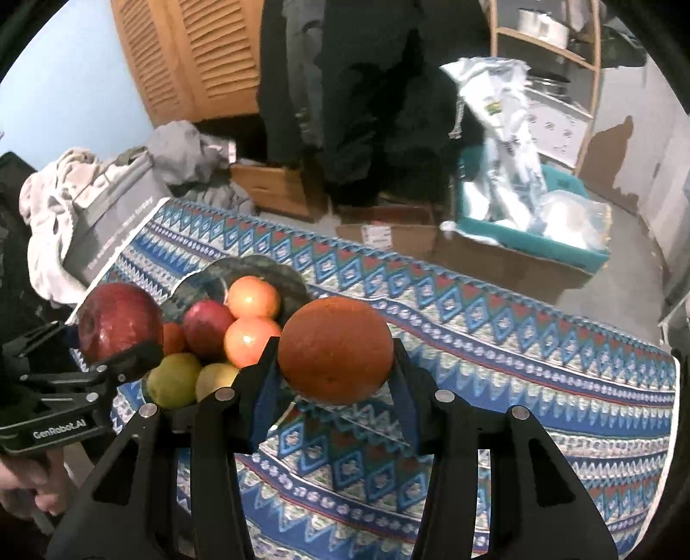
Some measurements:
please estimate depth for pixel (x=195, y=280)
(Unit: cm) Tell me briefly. 34 centimeters.
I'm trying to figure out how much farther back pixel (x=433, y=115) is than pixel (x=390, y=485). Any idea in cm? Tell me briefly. Pixel (x=433, y=115) is farther by 25 centimeters.
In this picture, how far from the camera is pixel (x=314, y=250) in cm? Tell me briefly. 37 centimeters.
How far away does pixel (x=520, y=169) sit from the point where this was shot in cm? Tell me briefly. It's roughly 37 centimeters from the lens.
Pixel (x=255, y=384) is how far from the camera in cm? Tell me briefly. 8 centimeters.
